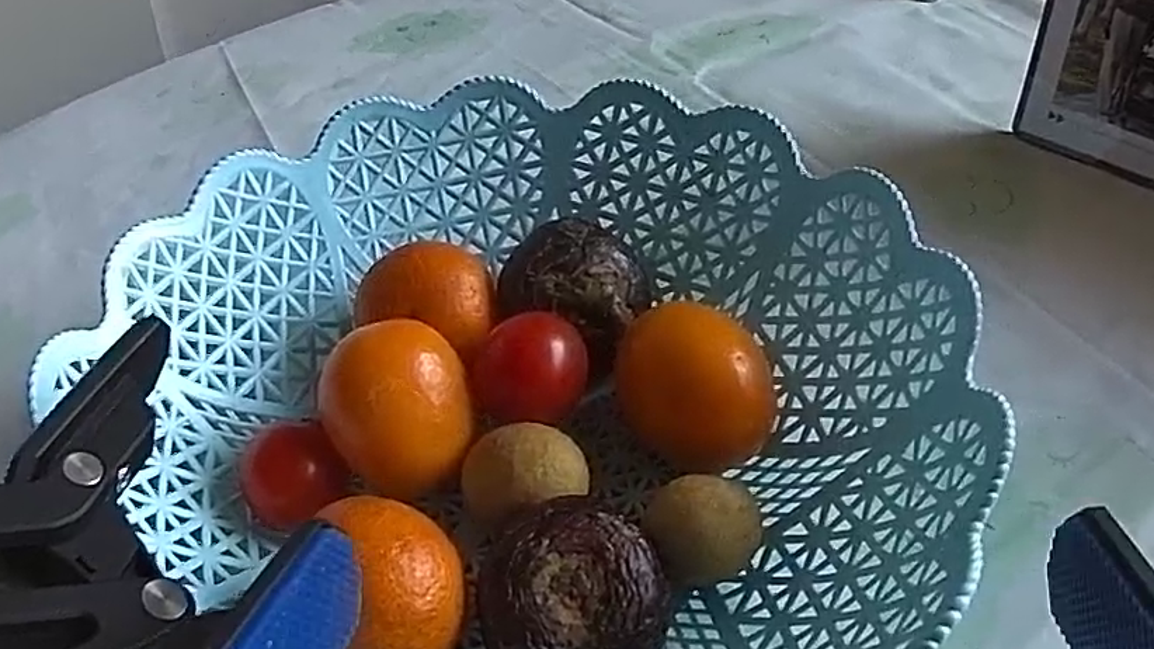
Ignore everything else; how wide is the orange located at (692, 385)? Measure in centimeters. Roughly 4.2 cm
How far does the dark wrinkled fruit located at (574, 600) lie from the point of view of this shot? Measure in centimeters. Roughly 16.0 cm
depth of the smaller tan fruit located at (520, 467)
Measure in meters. Roughly 0.181 m
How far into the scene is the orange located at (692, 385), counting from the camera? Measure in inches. Roughly 7.7 in
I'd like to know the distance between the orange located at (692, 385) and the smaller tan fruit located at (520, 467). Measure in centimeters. Roughly 4.3 cm
